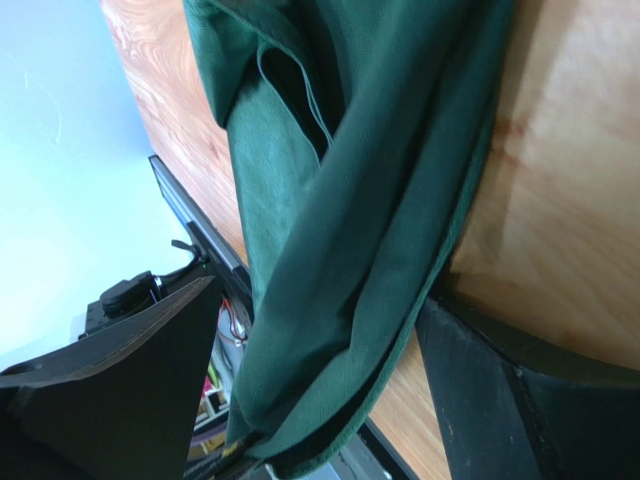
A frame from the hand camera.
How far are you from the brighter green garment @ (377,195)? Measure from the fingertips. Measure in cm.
I'd put it at 4.6 centimetres.
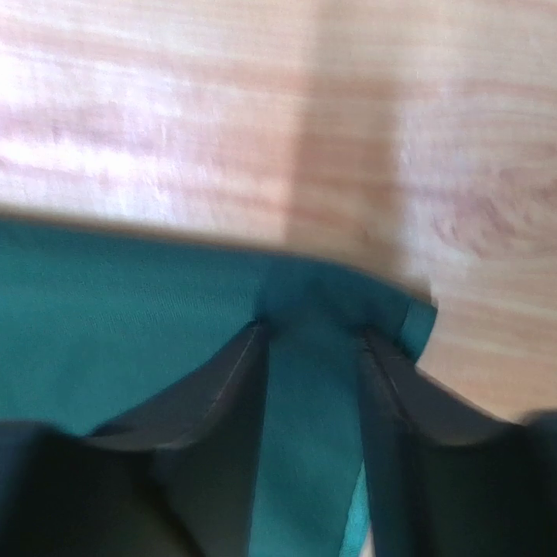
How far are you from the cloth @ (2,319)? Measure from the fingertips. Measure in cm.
I'd put it at 9.3 centimetres.
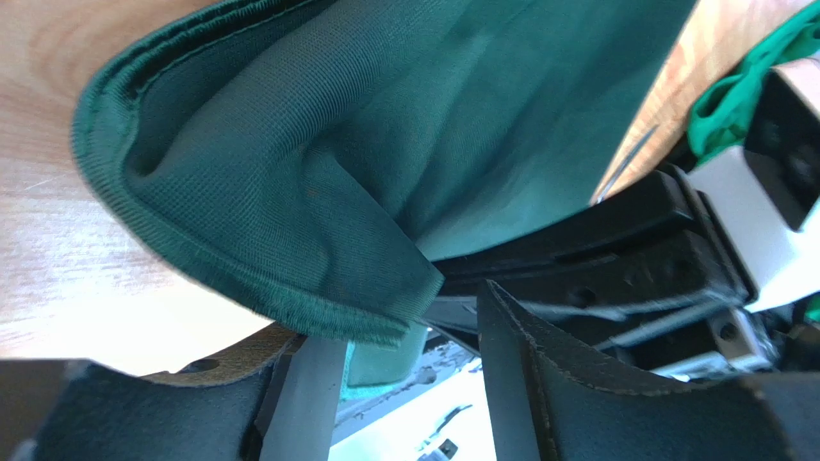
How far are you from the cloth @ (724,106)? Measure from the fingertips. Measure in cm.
I'd put it at 42.4 centimetres.
